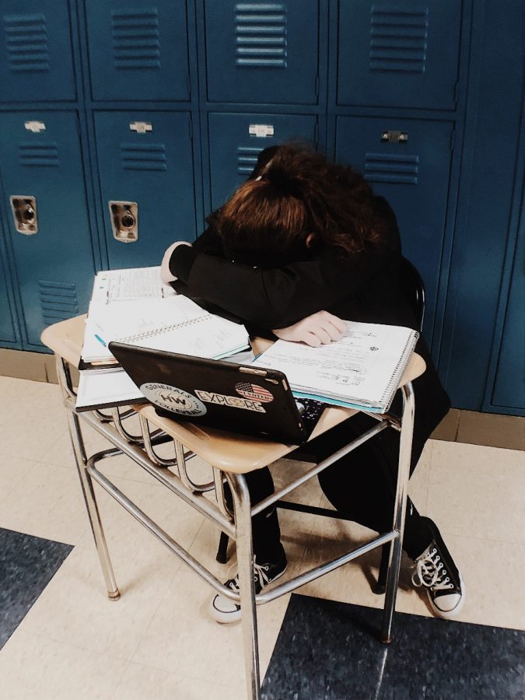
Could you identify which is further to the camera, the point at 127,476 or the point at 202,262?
the point at 127,476

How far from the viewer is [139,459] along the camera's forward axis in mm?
1226

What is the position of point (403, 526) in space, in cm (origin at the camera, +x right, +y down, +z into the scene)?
(31, 40, 139)

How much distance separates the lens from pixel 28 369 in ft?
9.42

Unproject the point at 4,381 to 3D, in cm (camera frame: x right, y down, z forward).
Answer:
(-119, 15, 287)

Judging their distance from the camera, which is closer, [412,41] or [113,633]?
[113,633]

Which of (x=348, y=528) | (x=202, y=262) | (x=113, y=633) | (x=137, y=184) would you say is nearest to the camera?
(x=202, y=262)

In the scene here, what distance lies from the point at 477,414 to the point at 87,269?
1.67 meters

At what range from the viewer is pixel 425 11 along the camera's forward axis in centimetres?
190

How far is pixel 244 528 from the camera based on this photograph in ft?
3.35

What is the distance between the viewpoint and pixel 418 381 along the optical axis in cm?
148

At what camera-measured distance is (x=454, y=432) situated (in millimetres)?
2377

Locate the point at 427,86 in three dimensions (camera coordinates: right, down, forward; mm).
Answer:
(525, -839, 1979)

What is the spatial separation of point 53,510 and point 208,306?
1079 millimetres

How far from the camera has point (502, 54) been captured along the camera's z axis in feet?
6.23

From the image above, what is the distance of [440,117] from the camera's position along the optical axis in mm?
2000

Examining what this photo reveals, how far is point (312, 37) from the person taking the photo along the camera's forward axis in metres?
2.02

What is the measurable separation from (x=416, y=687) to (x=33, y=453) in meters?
1.57

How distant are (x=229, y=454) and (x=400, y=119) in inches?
59.3

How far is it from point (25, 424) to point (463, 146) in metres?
1.95

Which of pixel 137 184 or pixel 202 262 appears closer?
pixel 202 262

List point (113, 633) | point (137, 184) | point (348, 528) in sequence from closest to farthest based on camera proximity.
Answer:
1. point (113, 633)
2. point (348, 528)
3. point (137, 184)

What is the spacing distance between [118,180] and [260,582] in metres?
1.60
